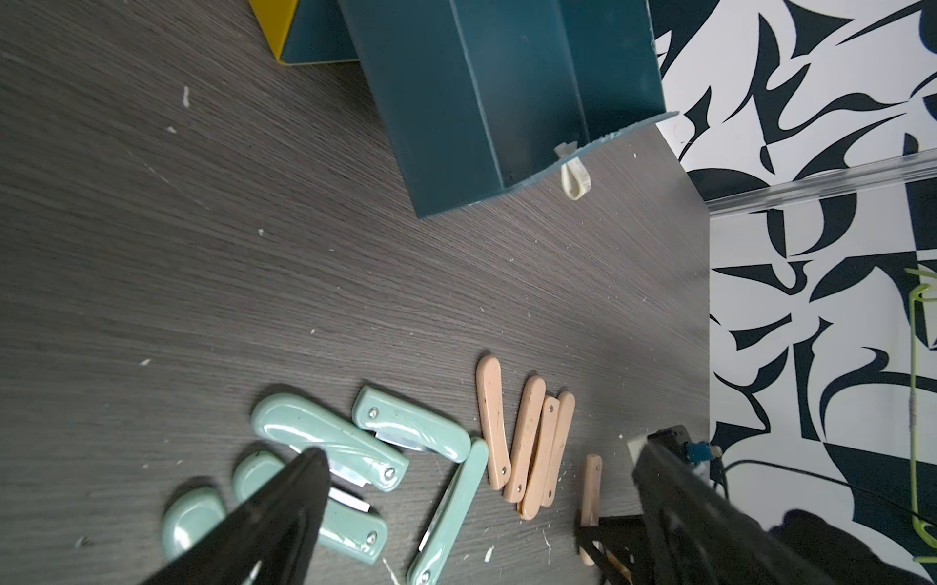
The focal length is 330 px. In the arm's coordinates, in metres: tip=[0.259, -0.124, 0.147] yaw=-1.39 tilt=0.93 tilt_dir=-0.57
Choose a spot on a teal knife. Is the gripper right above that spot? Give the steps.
Teal knife: at (405, 425)
Going straight down, the gripper lands at: (325, 402)
Offset right in the picture ≈ 0.050 m
Offset up in the picture ≈ -0.019 m
Picture right, in the arm's axes = (cos(yaw), sin(yaw)) = (cos(-1.39), sin(-1.39)) = (0.180, -0.984)
Picture up, in the arm's axes = (-sin(yaw), cos(yaw)) = (0.984, 0.180)
Move = offset right · picture right + offset up · picture up = 0.050 · (0.180, -0.984) + (-0.019) · (0.984, 0.180) = (-0.010, -0.053) m
Goal = tip + move = (0.259, -0.124) + (-0.010, -0.053) = (0.249, -0.177) m
Distance to move = √((-0.010)² + (-0.053)²) = 0.054 m
Lined up (within 0.02 m)? 0.054 ≥ 0.02, so no
